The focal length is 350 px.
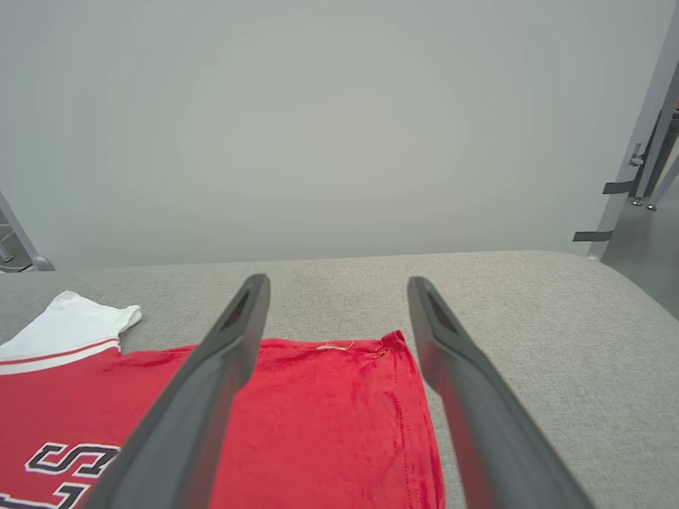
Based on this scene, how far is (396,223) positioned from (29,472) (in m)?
0.523

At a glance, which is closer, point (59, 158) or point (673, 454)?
point (673, 454)

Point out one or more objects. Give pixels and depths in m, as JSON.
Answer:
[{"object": "garment", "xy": [327, 404], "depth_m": 0.263}]

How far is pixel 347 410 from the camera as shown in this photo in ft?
0.846

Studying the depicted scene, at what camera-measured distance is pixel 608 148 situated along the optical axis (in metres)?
0.533

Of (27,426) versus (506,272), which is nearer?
(27,426)

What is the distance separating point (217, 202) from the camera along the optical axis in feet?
1.899

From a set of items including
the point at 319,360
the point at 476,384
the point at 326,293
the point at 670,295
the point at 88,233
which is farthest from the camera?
the point at 670,295

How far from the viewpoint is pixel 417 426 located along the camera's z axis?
246 millimetres

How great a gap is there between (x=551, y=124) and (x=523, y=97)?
62 mm

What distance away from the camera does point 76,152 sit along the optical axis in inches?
21.29

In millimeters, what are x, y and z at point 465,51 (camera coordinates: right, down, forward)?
(166, -270, 461)

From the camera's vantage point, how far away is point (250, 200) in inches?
22.67

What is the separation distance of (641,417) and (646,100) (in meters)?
0.471

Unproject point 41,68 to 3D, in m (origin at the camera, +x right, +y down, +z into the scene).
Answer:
(-0.440, -0.275, 0.477)

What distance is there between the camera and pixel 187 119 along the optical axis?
0.511 m

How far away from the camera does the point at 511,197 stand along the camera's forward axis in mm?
573

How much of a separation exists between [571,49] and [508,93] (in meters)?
0.091
